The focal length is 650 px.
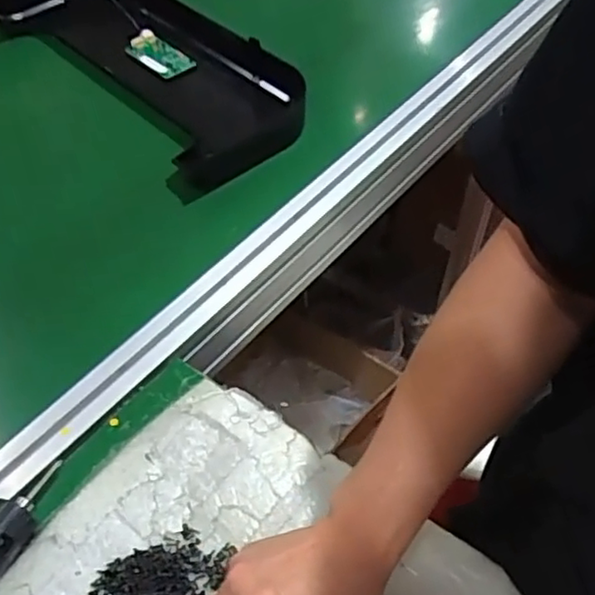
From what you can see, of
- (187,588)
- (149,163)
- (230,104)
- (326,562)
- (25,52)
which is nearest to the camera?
(326,562)

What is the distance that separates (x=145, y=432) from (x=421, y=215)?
118.2cm

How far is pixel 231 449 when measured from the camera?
1.571 feet

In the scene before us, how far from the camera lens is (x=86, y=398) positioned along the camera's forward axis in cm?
51.5

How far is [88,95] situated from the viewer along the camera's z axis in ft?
2.58

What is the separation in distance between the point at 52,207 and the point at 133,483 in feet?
1.15

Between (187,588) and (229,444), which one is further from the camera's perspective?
(229,444)

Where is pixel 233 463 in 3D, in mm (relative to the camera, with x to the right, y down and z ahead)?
(-47, 122, 468)

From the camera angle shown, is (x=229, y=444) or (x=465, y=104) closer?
(x=229, y=444)

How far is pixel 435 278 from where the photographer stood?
1.64m

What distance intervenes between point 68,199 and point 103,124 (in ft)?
0.34

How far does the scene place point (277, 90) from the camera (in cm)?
78.1

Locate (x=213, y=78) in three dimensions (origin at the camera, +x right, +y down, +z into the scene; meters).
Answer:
(-0.106, -0.267, 0.829)

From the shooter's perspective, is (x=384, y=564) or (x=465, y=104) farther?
(x=465, y=104)

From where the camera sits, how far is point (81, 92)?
79.0cm

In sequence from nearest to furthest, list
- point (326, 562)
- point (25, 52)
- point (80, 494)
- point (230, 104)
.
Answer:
point (326, 562) → point (80, 494) → point (230, 104) → point (25, 52)

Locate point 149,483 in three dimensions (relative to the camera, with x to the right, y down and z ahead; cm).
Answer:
(-10.7, 13.5, 46.1)

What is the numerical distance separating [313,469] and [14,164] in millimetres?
473

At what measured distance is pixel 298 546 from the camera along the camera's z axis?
1.173 feet

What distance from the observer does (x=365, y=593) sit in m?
0.34

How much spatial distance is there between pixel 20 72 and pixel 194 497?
64.6 cm

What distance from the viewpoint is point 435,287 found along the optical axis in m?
1.65

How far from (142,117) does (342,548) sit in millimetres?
558
